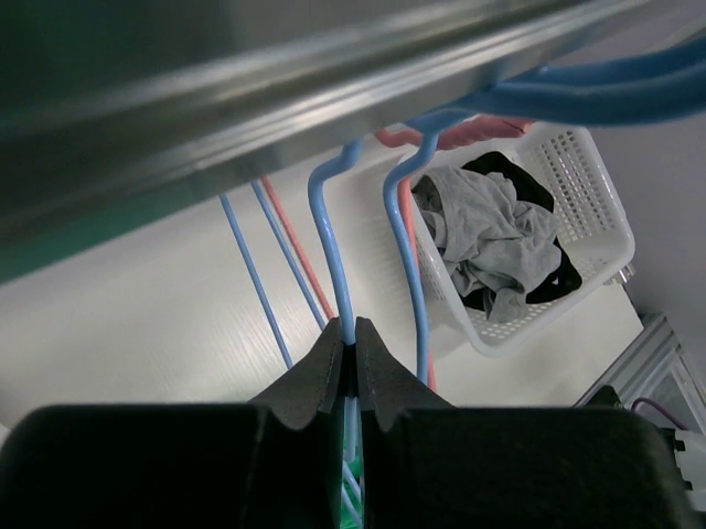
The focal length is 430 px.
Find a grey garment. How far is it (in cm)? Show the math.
Position in the image: (493, 237)
Endpoints: (416, 185), (540, 282)
Span in the image = √((540 − 416)² + (282 − 185)²) = 157 px
True span ≈ 19.9 cm
Distance from the camera = focal length × true span ÷ span in the image = 430 × 19.9 ÷ 157 = 54.5 cm
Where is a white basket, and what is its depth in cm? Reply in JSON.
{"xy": [559, 154], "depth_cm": 66.6}
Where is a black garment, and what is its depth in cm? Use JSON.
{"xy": [563, 281], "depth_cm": 57.2}
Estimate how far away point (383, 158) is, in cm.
61.3
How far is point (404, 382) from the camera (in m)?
0.087
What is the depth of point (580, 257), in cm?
68.3
